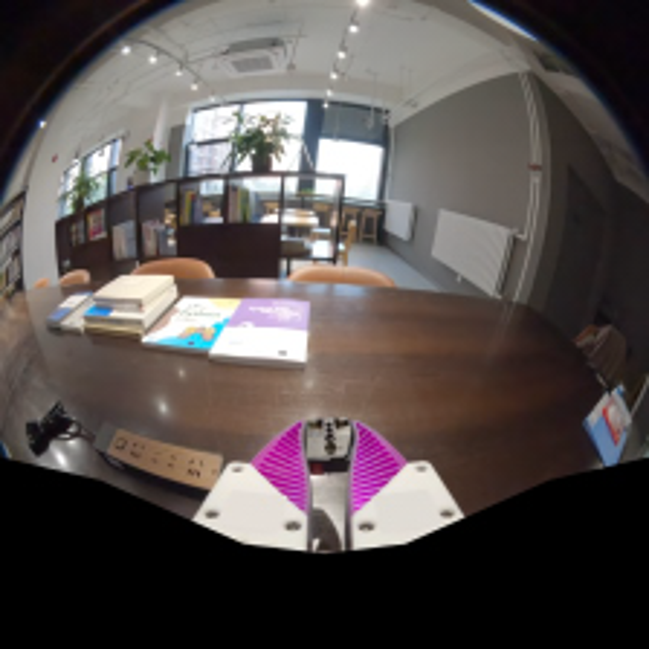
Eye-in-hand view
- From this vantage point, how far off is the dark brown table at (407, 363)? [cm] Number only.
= 51.3
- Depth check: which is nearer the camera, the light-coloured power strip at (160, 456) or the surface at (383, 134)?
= light-coloured power strip at (160, 456)
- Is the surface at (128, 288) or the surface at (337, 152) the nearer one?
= surface at (128, 288)
